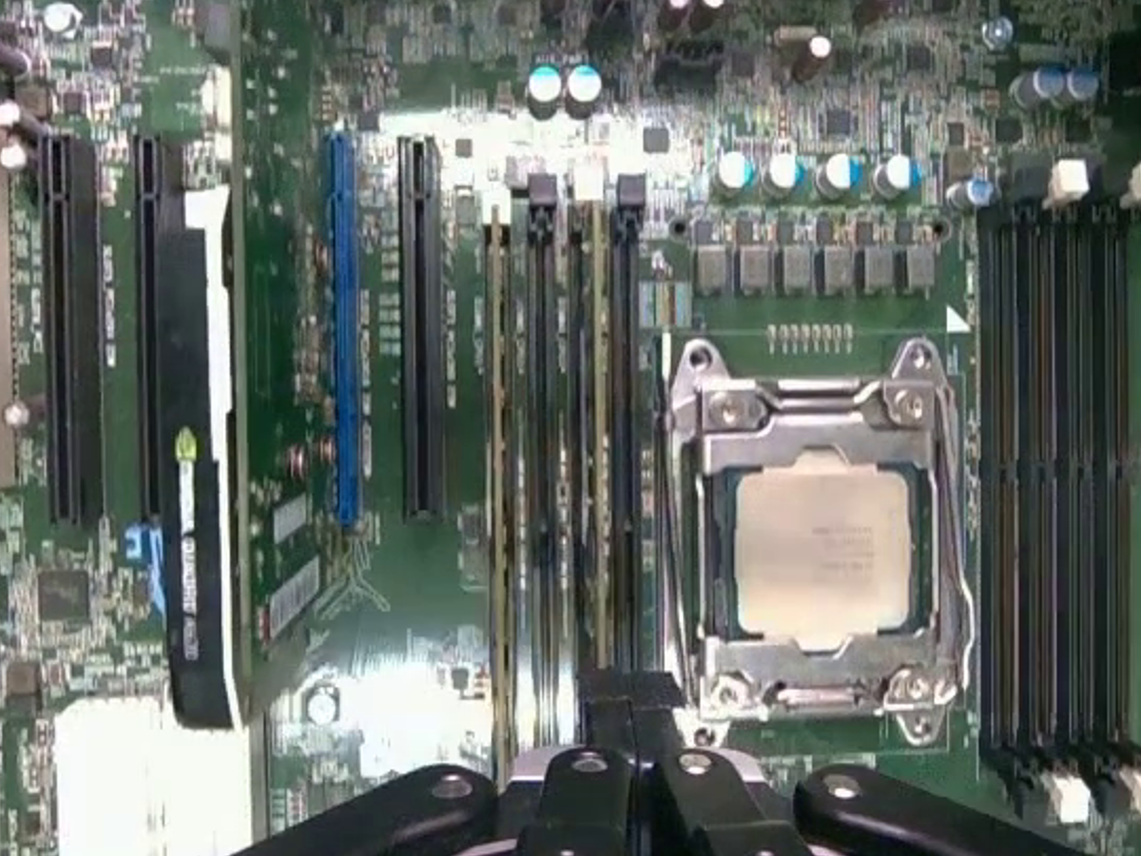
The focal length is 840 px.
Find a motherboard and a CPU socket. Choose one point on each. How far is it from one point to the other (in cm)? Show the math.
Motherboard: at (410, 348), depth: about 19.9 cm
CPU socket: at (825, 591), depth: about 20.2 cm
Difference in the image plane: about 11.6 cm
Depth difference = 20.2 - 19.9 = 0.3 cm
Distance = sqrt(difference in the image plane^2 + depth difference^2) = sqrt(11.6^2 + 0.3^2) = 11.6 cm
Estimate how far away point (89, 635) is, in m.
0.199
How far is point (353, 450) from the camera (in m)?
0.198
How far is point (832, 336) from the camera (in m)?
0.209
